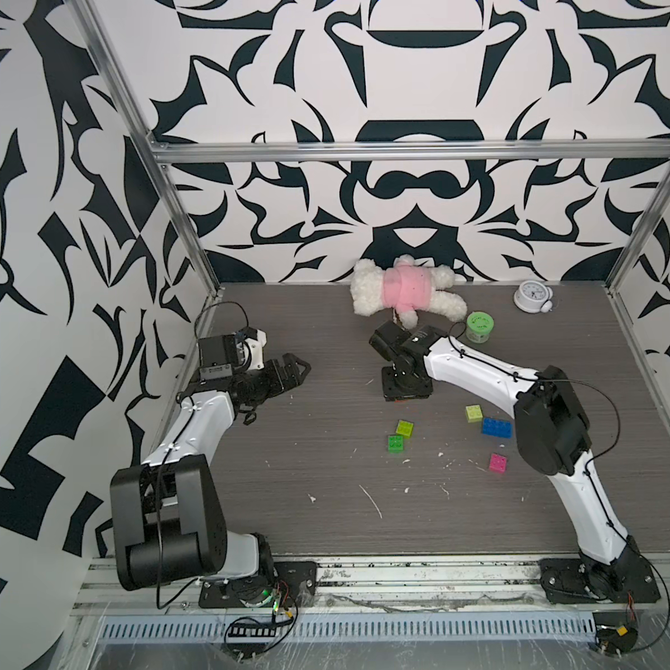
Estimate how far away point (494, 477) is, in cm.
87.9
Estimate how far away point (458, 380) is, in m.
0.657
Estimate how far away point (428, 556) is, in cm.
79.6
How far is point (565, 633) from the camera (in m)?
0.712
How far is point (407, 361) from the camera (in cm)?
70.1
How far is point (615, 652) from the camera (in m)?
0.694
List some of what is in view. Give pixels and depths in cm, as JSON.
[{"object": "green lego brick", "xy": [396, 441], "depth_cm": 90.9}, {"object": "white teddy bear pink shirt", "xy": [406, 287], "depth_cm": 109.9}, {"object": "white alarm clock", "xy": [532, 295], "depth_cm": 116.3}, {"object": "yellow-green lego brick", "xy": [474, 412], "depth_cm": 95.6}, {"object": "green lidded jar", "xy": [481, 325], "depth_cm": 107.7}, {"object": "pink lego brick", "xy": [499, 463], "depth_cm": 88.0}]
